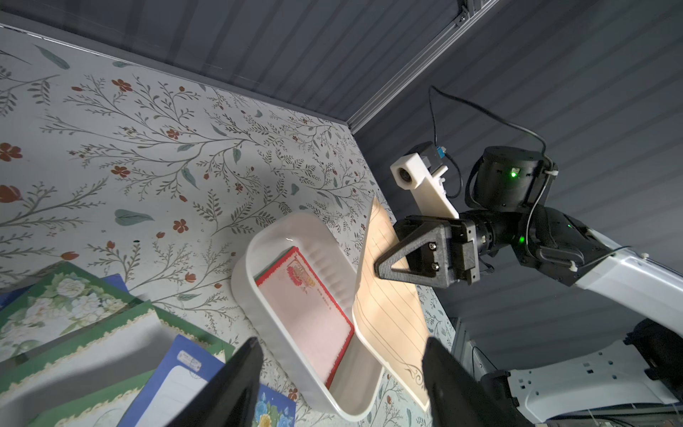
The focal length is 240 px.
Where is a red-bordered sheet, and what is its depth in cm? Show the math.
Position in the image: (306, 314)
Edge pixels: (274, 264), (341, 358)
Apparent span = √((341 − 274)² + (358 − 264)²) = 115 px
Physical span ≈ 16.8 cm
Distance from the camera = focal length × physical span / apparent span = 240 × 16.8 / 115 = 35.1 cm
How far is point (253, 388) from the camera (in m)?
0.09
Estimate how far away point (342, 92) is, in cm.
71.1
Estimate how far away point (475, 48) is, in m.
0.67
